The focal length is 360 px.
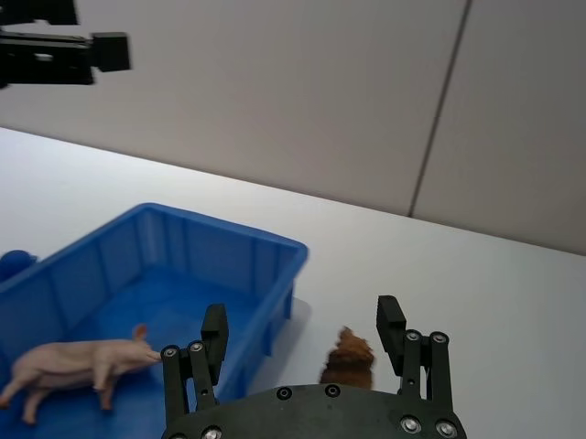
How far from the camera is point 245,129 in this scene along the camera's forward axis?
57.2 cm

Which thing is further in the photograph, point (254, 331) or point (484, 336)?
point (484, 336)

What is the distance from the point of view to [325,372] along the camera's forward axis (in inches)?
8.98

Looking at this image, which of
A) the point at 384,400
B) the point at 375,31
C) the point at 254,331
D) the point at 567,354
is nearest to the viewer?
the point at 384,400

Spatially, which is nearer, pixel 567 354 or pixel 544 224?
pixel 567 354

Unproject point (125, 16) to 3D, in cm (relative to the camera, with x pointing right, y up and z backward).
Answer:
(-25.5, 31.4, -54.9)

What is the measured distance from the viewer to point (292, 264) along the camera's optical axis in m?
0.296

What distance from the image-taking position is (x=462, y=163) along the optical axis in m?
0.486

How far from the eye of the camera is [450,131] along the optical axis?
473 millimetres

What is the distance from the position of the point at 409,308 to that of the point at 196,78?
17.93 inches

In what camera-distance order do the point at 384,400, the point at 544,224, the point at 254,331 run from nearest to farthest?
the point at 384,400 < the point at 254,331 < the point at 544,224

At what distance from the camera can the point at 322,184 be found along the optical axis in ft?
1.873

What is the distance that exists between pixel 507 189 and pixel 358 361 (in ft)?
1.254

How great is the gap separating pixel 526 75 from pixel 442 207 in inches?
7.54

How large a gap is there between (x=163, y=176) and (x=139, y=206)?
25.0 cm

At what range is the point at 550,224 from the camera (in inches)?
18.93

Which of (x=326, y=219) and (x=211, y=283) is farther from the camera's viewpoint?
(x=326, y=219)

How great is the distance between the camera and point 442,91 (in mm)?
456

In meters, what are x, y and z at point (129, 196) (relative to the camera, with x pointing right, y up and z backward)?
(-0.238, 0.035, -0.526)

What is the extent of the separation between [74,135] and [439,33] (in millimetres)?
660

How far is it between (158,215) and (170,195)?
0.629ft

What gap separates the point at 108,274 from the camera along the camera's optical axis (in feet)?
1.071

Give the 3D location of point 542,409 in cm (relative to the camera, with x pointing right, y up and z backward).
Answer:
(19.4, -14.7, -27.7)
